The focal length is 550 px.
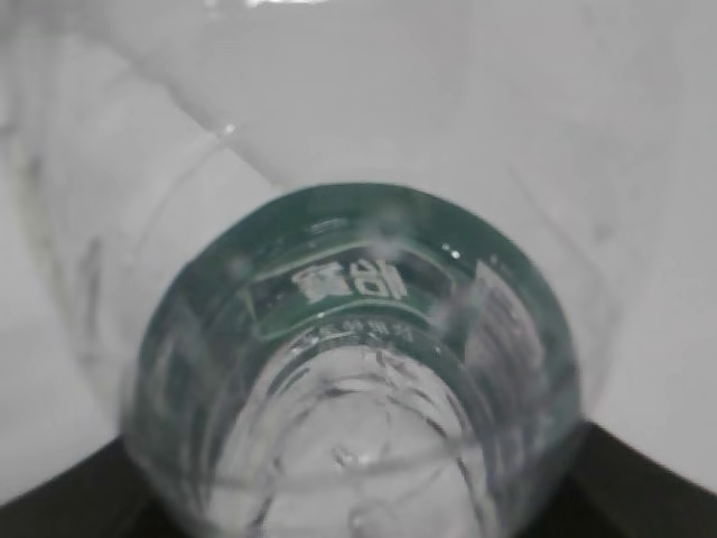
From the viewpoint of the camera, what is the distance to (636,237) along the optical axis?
0.383 metres

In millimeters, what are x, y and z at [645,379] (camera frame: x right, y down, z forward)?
(211, 97, 410)

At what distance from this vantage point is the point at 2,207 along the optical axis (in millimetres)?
401

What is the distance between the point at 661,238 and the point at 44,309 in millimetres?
432

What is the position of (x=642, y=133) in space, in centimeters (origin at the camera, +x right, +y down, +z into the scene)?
(18.7, -7.7, 36.9)

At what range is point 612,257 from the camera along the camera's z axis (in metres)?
0.397

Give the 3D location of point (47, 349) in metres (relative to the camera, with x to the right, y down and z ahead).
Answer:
(-0.213, 0.068, 0.377)

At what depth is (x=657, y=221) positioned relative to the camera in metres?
0.371

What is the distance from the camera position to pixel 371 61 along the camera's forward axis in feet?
1.466

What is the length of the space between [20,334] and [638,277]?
1.407ft

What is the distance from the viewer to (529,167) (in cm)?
42.1

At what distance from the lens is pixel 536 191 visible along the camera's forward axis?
42.1 cm

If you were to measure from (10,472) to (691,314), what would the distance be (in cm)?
43.2

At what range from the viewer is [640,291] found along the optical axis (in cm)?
39.2

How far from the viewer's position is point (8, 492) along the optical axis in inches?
11.81

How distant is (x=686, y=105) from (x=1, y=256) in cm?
47.3

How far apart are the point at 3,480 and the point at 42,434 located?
3.2 centimetres

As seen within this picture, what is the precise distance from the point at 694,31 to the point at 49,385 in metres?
0.462
